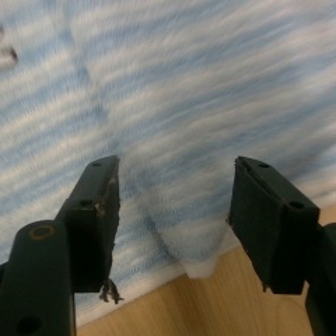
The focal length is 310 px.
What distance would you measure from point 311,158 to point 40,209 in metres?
0.111

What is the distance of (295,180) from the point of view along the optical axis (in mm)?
129

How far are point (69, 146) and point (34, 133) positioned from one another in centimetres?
1.4

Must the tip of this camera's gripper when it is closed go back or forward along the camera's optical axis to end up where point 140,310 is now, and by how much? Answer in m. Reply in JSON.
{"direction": "forward", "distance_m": 0.023}

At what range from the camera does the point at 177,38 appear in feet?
0.383

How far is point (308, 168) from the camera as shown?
0.129 m

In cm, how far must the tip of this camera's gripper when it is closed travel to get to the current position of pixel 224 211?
2.6

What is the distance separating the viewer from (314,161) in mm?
129

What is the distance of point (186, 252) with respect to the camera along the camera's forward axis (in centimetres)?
11.7

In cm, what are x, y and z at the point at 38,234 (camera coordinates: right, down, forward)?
(-2.9, 1.5, 6.6)

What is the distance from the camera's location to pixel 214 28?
119mm

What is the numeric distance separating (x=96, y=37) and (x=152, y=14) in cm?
2.3

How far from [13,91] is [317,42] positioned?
12.0 centimetres

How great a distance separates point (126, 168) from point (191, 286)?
5.7 centimetres

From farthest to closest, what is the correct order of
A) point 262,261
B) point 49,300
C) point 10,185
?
1. point 10,185
2. point 262,261
3. point 49,300

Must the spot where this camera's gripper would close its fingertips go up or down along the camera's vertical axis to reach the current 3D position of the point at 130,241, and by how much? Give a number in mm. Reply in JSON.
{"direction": "down", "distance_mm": 23}

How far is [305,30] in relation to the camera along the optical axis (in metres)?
0.123

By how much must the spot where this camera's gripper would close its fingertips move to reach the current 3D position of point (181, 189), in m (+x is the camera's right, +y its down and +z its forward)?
(0.004, 0.002, 0.007)

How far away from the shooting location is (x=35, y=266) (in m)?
0.057

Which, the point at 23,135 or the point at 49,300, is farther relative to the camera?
the point at 23,135

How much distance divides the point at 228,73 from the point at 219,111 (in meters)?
0.015

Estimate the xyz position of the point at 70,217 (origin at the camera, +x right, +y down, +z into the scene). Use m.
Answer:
(-0.023, 0.012, 0.070)

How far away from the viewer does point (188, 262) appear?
118mm

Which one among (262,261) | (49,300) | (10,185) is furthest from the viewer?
(10,185)

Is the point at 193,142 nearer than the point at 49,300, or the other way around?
the point at 49,300

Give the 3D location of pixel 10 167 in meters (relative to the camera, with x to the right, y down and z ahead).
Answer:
(-0.060, 0.000, 0.112)
